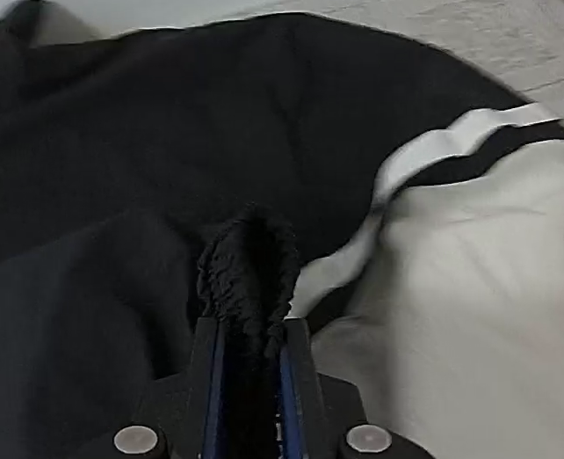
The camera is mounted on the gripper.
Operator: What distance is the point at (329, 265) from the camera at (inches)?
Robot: approximately 8 in
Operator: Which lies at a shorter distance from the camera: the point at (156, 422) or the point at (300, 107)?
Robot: the point at (156, 422)
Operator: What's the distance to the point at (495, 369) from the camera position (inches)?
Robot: approximately 7 in
